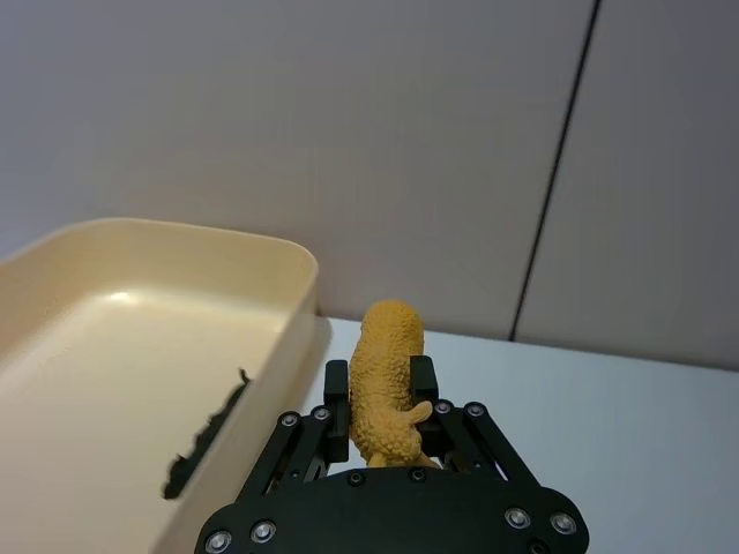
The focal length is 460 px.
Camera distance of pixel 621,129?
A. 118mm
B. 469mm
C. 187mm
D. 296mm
D.
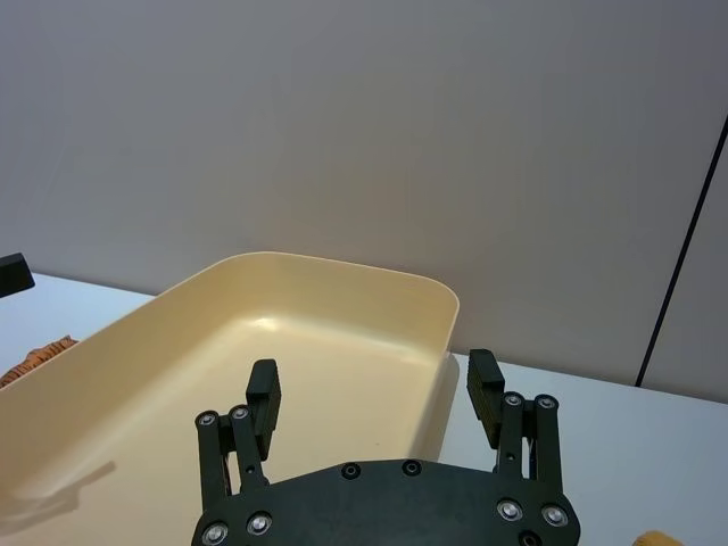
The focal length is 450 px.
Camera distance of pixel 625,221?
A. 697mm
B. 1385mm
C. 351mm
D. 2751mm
C.
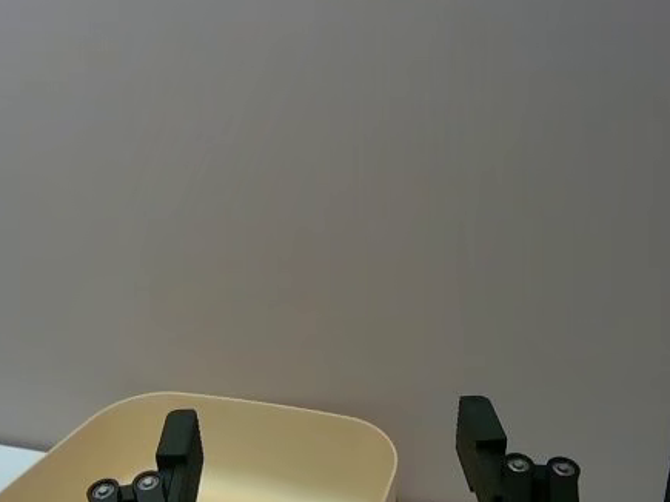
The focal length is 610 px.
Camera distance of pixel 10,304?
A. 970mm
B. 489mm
B.
